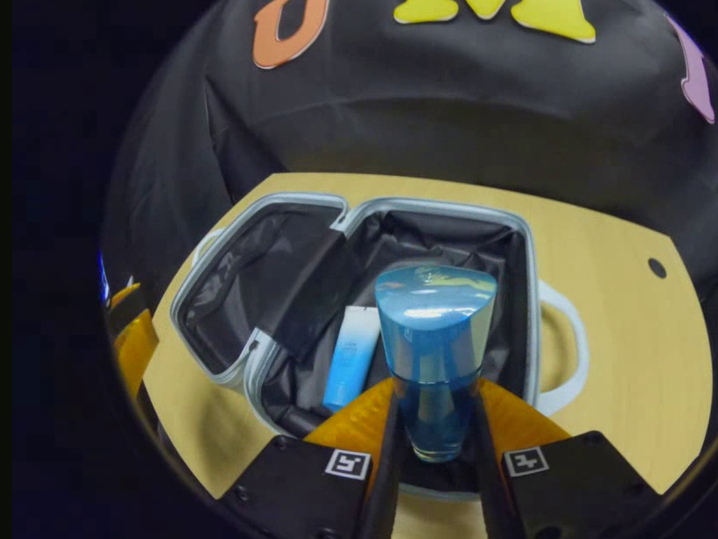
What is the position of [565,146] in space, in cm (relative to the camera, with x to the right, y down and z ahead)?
(35.6, -26.2, 34.0)

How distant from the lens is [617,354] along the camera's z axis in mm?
204

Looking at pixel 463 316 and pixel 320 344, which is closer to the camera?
pixel 463 316

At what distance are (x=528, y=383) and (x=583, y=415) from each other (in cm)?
13.1

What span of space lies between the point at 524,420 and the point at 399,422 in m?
0.053

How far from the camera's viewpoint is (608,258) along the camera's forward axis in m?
0.304

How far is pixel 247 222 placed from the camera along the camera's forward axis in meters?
0.452

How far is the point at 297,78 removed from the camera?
0.525 m

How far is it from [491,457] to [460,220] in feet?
1.081

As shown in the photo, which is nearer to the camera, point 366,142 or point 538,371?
point 538,371

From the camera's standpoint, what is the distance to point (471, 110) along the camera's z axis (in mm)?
397

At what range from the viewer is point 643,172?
26.7cm

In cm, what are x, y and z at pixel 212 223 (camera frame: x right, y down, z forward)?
(-58.6, -18.4, 93.5)

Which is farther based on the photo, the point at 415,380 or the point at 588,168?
the point at 588,168

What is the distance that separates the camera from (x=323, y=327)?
0.325 m

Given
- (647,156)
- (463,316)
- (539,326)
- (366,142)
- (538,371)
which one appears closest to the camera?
(463,316)

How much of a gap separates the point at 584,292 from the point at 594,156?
30.6cm

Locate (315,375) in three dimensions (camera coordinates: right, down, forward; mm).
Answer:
(-58, 137, 294)

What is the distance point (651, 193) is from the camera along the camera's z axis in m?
0.282

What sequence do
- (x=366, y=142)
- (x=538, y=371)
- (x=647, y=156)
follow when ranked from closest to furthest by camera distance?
(x=538, y=371) → (x=647, y=156) → (x=366, y=142)

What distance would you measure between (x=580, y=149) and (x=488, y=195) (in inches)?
8.70

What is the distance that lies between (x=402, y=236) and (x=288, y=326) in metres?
0.221

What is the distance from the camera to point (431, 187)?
542 mm
